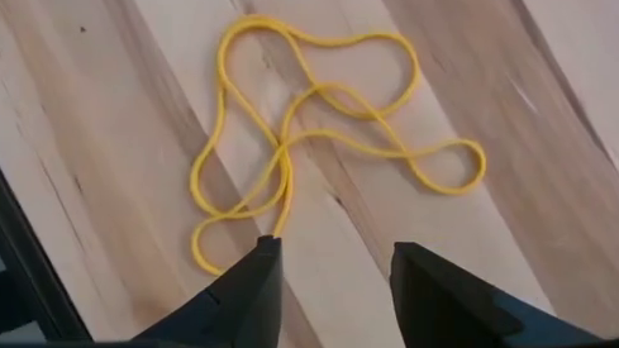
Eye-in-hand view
The depth of the surface at [217, 57] is 165 millimeters.
Depth comparison of the surface at [238, 25] and the surface at [214, 328]: the farther is the surface at [238, 25].
The surface at [241, 182] lies at roughly 170 millimeters from the camera.
